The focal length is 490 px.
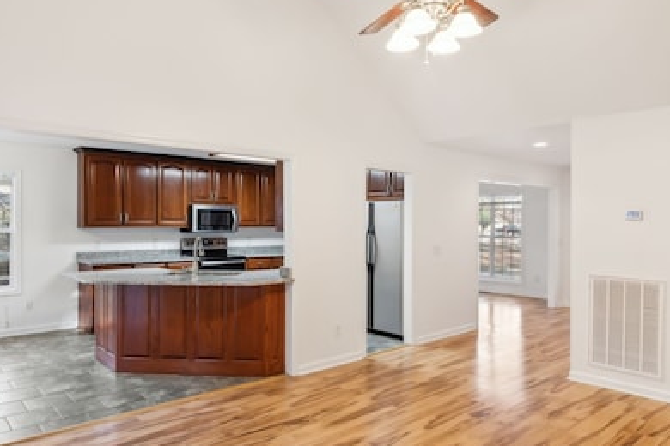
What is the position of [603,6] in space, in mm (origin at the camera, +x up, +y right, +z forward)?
(1483, 1835, 3438)

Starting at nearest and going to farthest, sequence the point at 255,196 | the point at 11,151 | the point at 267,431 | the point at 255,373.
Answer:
the point at 267,431, the point at 255,373, the point at 11,151, the point at 255,196

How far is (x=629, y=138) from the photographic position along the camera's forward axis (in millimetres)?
4194

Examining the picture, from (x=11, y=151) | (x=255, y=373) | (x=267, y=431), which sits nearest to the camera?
(x=267, y=431)

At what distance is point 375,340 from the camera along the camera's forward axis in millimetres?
5877

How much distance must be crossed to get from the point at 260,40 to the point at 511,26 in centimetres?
200

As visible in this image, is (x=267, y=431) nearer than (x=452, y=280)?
Yes

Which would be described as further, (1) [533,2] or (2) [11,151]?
(2) [11,151]

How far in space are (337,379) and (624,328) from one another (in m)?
2.51

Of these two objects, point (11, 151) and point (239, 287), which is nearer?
point (239, 287)

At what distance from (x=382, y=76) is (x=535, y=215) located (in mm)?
5679

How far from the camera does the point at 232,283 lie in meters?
4.35

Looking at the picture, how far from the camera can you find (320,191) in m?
4.72

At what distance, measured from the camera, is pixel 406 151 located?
5.56 metres

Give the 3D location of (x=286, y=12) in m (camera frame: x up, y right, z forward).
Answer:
(1.77, -0.42, 4.17)

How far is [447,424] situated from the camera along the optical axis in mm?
3467

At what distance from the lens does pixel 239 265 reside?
7317 millimetres

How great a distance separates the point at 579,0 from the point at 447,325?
12.8 feet

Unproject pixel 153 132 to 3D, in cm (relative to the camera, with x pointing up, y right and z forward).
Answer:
(67, -136, 366)

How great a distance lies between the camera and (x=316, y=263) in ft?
15.5

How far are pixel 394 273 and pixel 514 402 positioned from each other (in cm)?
228

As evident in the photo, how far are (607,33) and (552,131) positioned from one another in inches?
60.7

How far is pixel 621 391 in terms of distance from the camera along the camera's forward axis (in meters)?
4.19
